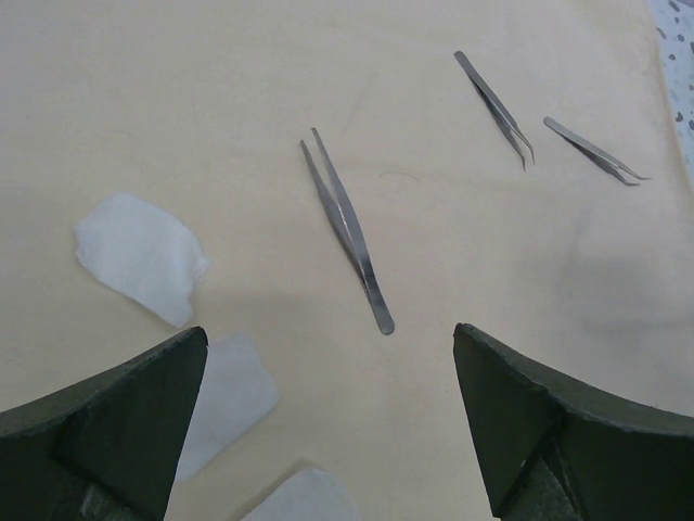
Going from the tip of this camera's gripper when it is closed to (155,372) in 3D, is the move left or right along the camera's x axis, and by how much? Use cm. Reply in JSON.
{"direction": "left", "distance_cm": 4.3}

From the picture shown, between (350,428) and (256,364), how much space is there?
6.3 cm

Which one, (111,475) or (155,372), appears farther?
(155,372)

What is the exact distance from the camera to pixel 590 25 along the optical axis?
452mm

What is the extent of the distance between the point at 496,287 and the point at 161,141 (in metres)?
0.237

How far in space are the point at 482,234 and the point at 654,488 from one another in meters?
0.266

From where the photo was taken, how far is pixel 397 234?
0.282 m

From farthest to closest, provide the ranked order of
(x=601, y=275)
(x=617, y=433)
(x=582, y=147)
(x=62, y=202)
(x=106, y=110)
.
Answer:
(x=582, y=147) > (x=601, y=275) > (x=106, y=110) > (x=62, y=202) > (x=617, y=433)

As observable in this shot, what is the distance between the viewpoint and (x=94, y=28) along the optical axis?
246 millimetres

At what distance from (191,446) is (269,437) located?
0.038 metres

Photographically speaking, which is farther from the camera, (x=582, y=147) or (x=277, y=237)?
(x=582, y=147)

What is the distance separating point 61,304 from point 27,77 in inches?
4.98

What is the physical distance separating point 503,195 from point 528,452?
10.67 inches

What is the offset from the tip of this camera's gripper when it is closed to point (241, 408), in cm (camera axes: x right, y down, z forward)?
(-4.9, 4.9, 6.6)

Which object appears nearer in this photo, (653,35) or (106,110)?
(106,110)

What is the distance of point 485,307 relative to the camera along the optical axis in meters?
0.292

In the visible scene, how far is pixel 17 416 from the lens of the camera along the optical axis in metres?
0.077

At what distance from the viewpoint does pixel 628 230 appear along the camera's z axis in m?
0.376

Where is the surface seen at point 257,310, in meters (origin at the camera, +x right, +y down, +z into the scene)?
(-0.053, 0.026, 0.233)

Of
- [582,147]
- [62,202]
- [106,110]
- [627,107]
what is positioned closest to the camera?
[62,202]

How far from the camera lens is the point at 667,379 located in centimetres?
33.8

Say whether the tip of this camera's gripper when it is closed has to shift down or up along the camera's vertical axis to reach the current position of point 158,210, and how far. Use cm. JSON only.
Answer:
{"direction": "up", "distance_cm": 5.3}

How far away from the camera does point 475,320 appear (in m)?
0.286

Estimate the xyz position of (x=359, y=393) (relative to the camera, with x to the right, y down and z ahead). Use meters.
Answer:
(0.003, 0.074, 0.241)

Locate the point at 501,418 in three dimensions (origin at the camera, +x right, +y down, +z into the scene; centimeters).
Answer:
(3.7, 3.9, 10.5)

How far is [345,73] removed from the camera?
0.307 m

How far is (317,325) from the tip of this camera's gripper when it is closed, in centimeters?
9.7
